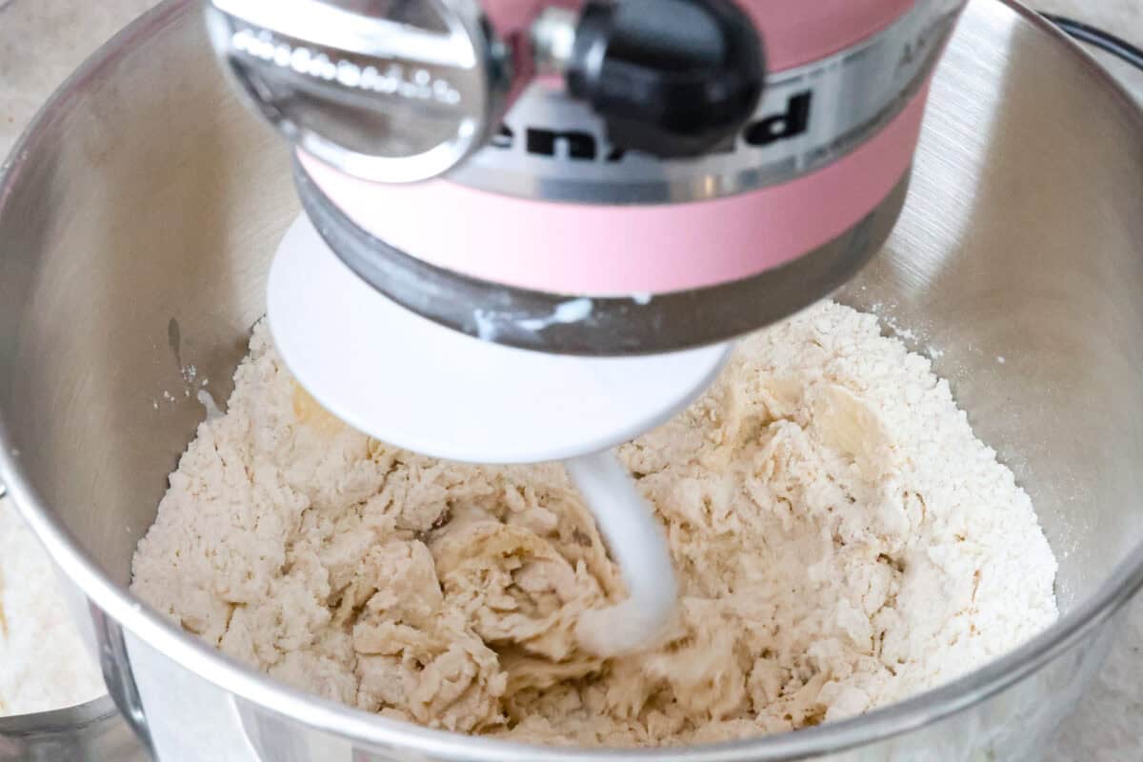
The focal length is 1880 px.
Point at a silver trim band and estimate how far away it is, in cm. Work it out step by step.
Pixel: (605, 310)
Opposite edges: (330, 247), (847, 279)
Span in the image = sqrt((847 - 330)^2 + (279 - 247)^2) = 518 px
Actual span ≈ 8.4 cm
Depth = focal length * actual span / span in the image = 1880 * 8.4 / 518 = 30.5 cm
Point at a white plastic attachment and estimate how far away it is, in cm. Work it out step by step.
Pixel: (458, 373)
Opposite edges: (270, 322), (661, 422)
Span in the image = sqrt((661 - 270)^2 + (422 - 322)^2) = 404 px
Actual span ≈ 7.3 cm
Depth = focal length * actual span / span in the image = 1880 * 7.3 / 404 = 34.0 cm
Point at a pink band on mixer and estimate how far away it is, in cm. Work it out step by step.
Pixel: (628, 229)
Opposite edges: (358, 224), (888, 192)
Span in the image = sqrt((888 - 358)^2 + (224 - 192)^2) = 531 px
Actual span ≈ 8.4 cm
Depth = focal length * actual span / span in the image = 1880 * 8.4 / 531 = 29.7 cm
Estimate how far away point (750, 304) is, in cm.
30.7
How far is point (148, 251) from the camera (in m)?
0.468
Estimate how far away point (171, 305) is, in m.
0.485
